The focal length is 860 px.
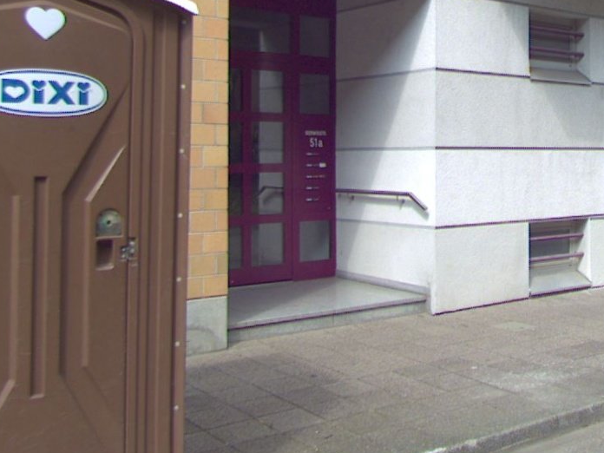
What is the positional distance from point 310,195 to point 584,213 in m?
2.83

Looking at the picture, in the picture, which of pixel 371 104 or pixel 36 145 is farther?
pixel 371 104

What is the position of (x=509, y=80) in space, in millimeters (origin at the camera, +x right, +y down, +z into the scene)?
(1990, -1342, 8001)

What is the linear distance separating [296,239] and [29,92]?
648 cm

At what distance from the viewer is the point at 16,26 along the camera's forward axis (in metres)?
3.26

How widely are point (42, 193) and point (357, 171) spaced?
545 cm

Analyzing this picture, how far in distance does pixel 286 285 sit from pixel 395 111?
1.92 metres

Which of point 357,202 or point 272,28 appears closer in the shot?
point 357,202

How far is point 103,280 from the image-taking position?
293 inches

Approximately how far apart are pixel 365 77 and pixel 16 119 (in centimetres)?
546

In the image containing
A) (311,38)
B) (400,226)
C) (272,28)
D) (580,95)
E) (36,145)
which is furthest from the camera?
(272,28)

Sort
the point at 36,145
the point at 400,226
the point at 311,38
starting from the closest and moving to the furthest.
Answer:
the point at 36,145, the point at 400,226, the point at 311,38

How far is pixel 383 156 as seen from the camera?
8239 millimetres

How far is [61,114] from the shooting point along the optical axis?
11.0 ft

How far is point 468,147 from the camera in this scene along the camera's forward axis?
25.4 ft

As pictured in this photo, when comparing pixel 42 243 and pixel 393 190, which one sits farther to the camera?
pixel 393 190

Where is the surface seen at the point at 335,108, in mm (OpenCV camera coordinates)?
(351, -1163, 8806)

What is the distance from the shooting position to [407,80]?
7.84 meters

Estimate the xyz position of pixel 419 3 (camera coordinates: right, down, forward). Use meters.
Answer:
(1.06, -1.94, 7.65)

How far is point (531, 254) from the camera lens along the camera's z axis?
8.31 m

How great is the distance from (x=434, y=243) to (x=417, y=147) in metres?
0.86

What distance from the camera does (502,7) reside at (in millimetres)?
7867

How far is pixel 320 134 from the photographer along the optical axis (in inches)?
344
